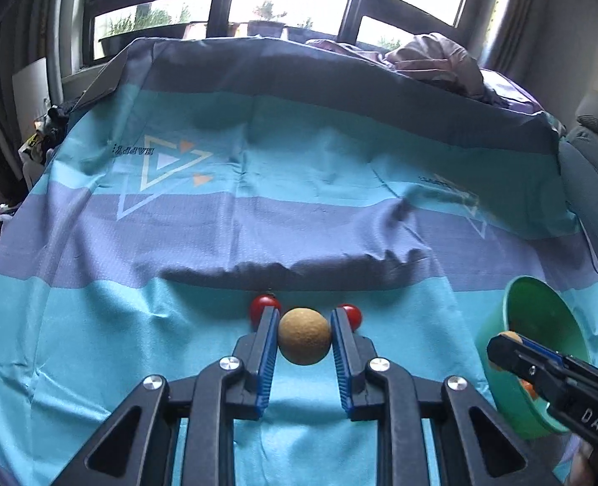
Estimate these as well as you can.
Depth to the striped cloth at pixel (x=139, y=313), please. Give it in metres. about 0.174 metres
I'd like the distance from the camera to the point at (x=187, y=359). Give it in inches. about 7.3 inches
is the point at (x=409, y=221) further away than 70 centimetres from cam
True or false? false
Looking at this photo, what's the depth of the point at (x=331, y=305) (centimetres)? about 24.9 centimetres
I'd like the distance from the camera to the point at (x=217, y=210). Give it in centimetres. about 30.5 centimetres
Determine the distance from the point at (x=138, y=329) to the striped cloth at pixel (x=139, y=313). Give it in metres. about 0.014 metres
